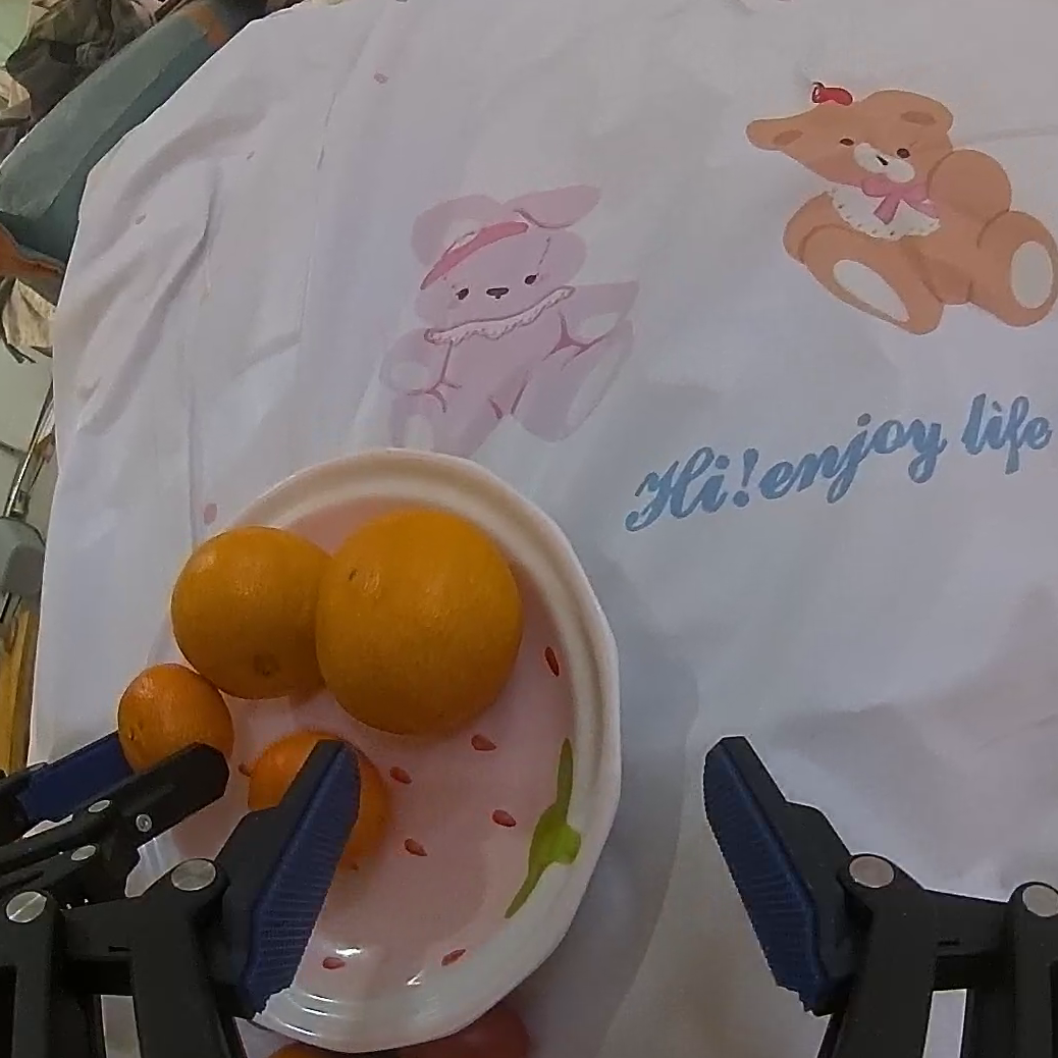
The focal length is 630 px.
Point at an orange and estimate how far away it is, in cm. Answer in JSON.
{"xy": [417, 602], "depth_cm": 15.7}
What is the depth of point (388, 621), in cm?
15.7
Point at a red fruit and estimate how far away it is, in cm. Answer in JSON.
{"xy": [485, 1053], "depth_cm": 13.7}
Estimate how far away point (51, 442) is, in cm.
181.0
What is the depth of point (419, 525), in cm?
16.8
